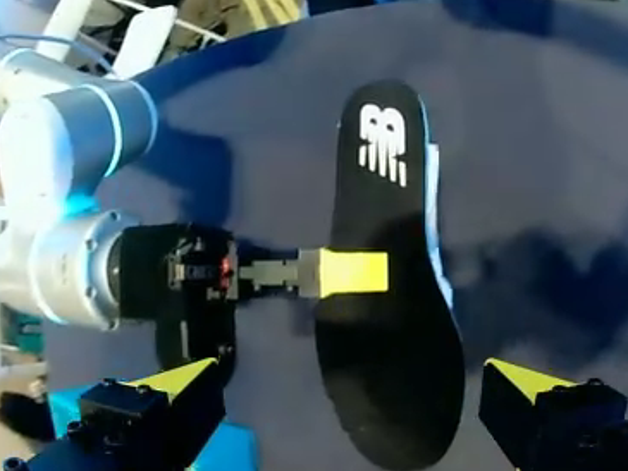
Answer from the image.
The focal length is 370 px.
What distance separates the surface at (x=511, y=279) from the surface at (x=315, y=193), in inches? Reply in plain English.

It's about 10.8 inches.

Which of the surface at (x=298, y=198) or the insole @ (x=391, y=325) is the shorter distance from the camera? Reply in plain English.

It's the insole @ (x=391, y=325).

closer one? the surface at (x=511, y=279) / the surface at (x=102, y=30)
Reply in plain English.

the surface at (x=511, y=279)

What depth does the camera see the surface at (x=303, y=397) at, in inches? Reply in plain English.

That's 18.1 inches.

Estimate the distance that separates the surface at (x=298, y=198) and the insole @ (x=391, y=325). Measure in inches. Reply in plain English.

12.3 inches

